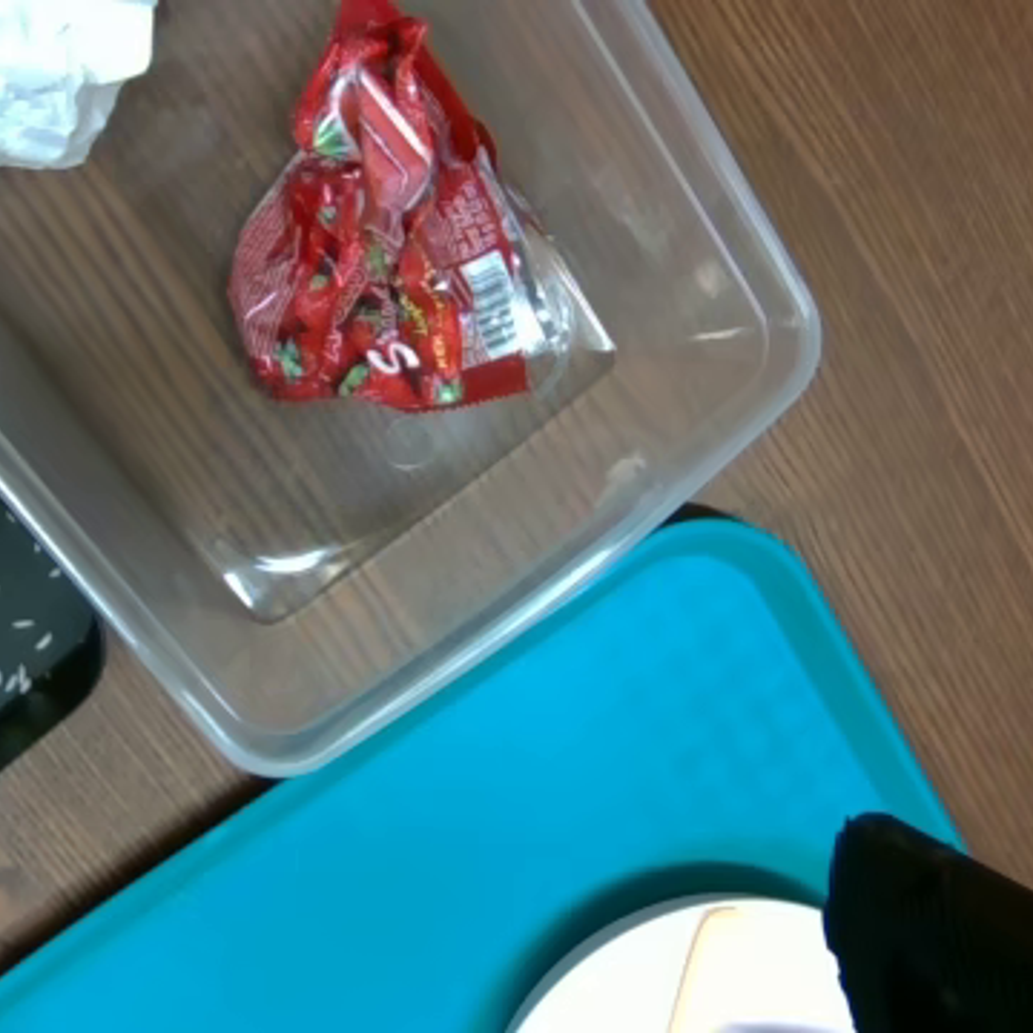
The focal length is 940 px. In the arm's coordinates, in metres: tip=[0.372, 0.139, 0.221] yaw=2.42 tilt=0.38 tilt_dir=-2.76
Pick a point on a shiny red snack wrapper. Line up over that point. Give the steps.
Shiny red snack wrapper: pixel (377, 288)
Going straight down, the gripper lands at: (269, 542)
Gap right in the picture ≈ 0.032 m
Gap up in the picture ≈ 0.083 m
Picture right, in the arm's axes = (cos(yaw), sin(yaw)) = (cos(2.42), sin(2.42)) = (-0.751, 0.661)
Picture up, in the arm's axes = (-sin(yaw), cos(yaw)) = (-0.661, -0.751)
Move = gap right × picture right + gap up × picture up = 0.032 × (-0.751, 0.661) + 0.083 × (-0.661, -0.751) = (-0.079, -0.041) m
Target = tip + move = (0.372, 0.139) + (-0.079, -0.041) = (0.293, 0.098) m
Distance to move = √((-0.079)² + (-0.041)²) = 0.089 m
Lined up to begin with (within 0.02 m)? 0.089 ≥ 0.02, so no
